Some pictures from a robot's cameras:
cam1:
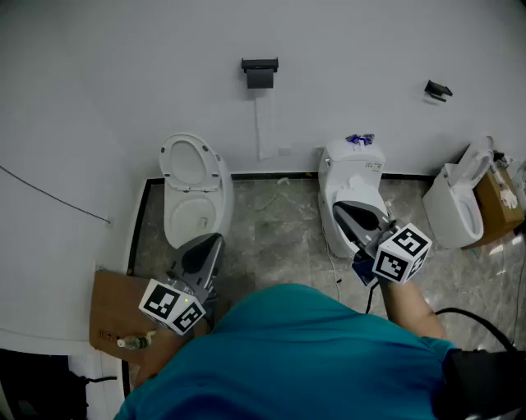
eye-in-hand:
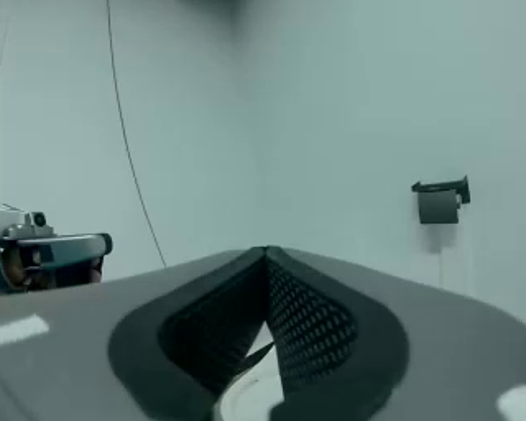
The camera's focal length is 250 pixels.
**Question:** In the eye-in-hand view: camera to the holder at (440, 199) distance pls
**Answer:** 72.8 cm

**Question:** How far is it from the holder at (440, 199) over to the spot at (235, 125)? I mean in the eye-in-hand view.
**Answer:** 122.9 cm

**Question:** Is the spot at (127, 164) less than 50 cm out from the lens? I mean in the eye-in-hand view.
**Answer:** No

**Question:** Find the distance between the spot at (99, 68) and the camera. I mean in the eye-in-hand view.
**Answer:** 104.4 cm

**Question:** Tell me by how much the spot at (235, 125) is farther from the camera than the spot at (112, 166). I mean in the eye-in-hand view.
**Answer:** 38.7 cm

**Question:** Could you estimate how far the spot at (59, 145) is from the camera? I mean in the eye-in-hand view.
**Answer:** 99.0 cm

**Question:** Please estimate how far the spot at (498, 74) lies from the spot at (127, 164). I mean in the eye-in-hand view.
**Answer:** 161.8 cm

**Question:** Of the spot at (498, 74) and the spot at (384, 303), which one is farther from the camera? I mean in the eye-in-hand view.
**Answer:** The spot at (498, 74)

